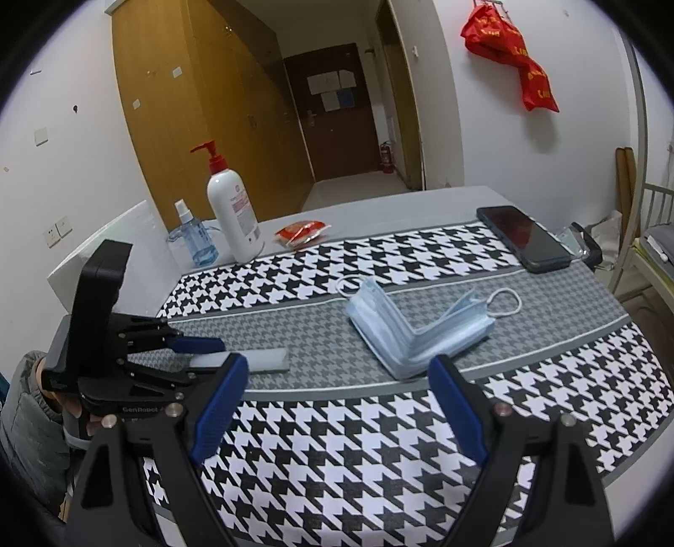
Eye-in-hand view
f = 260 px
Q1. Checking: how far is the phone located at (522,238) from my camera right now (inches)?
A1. 10.4

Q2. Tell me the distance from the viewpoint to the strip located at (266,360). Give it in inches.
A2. 8.4

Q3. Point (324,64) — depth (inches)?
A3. 101.6

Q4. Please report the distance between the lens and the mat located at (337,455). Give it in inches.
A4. 5.7

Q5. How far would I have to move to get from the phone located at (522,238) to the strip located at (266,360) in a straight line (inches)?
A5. 13.0

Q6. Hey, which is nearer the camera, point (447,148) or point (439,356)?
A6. point (439,356)

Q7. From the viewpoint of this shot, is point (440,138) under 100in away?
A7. Yes

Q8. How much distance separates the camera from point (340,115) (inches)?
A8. 121.1

